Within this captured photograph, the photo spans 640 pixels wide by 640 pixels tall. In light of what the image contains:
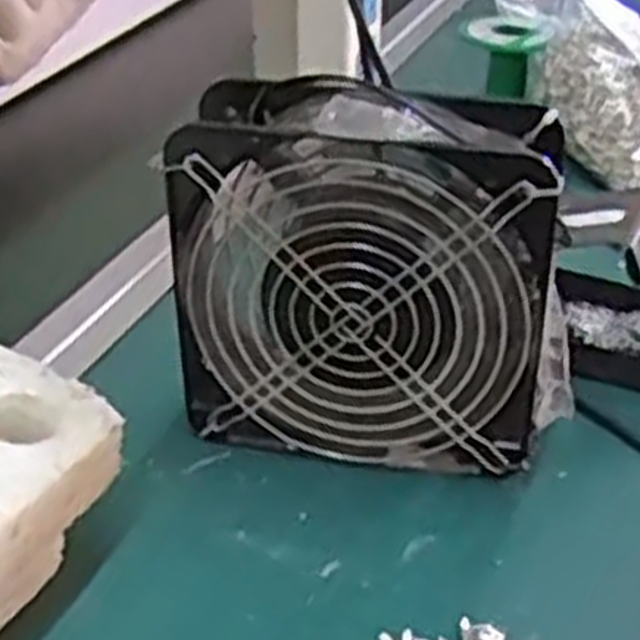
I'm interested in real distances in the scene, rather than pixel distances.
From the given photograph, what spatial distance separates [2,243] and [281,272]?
0.525m

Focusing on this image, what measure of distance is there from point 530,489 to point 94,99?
54.1cm

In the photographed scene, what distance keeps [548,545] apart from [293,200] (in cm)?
17.0

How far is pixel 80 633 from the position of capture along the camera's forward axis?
0.419 metres

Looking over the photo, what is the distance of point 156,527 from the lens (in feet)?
1.521

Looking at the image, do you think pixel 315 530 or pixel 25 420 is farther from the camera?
pixel 315 530

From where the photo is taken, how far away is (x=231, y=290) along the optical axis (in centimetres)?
46.8

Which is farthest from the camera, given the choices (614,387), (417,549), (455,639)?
(614,387)

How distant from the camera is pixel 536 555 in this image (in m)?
0.452

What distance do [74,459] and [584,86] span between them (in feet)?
1.477

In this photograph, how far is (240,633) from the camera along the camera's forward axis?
41.9cm

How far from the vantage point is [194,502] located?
0.479 m

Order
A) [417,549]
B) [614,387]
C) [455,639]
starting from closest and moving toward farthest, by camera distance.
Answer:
[455,639], [417,549], [614,387]

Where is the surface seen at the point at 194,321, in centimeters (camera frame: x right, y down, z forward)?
(-5.2, 0.1, 48.2)

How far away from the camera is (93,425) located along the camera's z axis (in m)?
0.420

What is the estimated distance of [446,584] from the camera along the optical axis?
43.5 centimetres

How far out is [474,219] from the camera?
1.405 feet

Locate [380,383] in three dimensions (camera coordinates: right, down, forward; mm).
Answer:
(25, 26, 473)

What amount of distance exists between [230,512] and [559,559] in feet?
0.444

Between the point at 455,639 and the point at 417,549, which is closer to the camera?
the point at 455,639

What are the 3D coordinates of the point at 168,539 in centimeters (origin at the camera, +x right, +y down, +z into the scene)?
(-6.0, 8.8, 45.9)

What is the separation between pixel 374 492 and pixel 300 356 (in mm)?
67

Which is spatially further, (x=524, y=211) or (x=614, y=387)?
(x=614, y=387)
